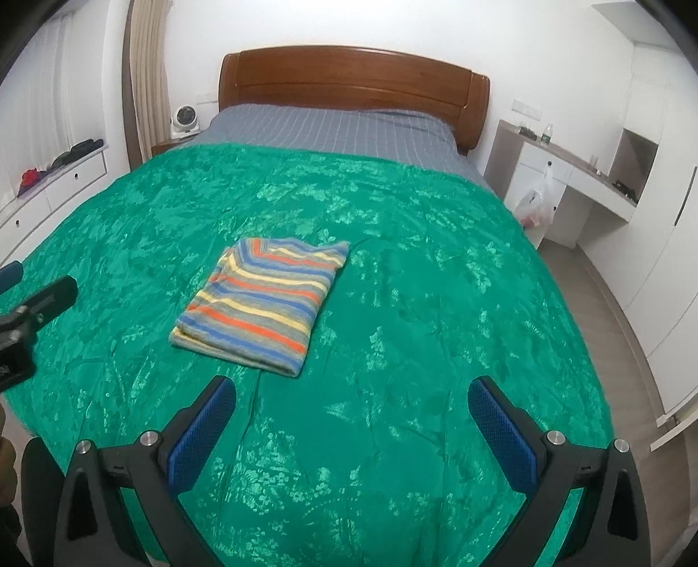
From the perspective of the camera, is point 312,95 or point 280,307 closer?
point 280,307

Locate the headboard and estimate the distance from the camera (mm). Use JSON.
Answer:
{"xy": [346, 81], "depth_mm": 1379}

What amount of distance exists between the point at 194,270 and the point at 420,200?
23.60 inches

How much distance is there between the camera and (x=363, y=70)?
1.33 metres

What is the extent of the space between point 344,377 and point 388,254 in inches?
10.73

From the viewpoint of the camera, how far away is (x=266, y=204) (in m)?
0.63

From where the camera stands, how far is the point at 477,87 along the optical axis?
1.29 meters

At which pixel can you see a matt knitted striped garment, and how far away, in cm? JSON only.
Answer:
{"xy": [261, 300], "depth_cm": 39.0}

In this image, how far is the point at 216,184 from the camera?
0.71m

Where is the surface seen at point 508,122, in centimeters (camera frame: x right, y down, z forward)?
(111.6, -114.8, 145.8)

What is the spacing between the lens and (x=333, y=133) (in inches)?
48.63

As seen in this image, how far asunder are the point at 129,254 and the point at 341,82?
1.57m

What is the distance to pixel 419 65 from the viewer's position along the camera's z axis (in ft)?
4.20

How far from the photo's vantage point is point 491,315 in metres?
0.43

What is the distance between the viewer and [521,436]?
0.207 feet

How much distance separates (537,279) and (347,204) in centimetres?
48.7

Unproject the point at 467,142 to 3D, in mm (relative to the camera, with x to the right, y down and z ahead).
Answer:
(762, -914, 1498)

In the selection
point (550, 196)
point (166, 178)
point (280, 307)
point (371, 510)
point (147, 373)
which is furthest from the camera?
point (550, 196)

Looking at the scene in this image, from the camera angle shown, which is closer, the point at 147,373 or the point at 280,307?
the point at 147,373
